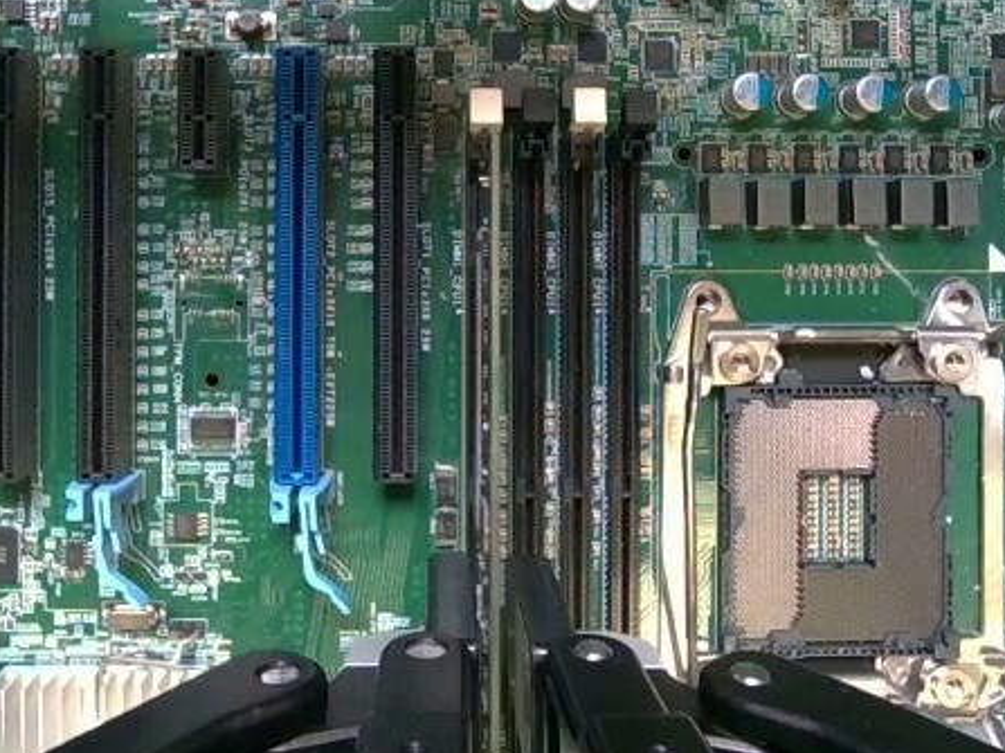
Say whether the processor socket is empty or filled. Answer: The processor socket is empty, with its contacts exposed.
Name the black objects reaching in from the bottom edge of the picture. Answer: They are the arms and fingers of a gripper.
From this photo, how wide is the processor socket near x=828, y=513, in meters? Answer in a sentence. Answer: To fit around the processor socket near x=828, y=513, the fingers should spread 0.048 metres.
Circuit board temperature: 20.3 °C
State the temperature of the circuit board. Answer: The circuit board's temperature is 20.3 °C.
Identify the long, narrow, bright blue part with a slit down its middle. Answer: A PCIe expansion slot
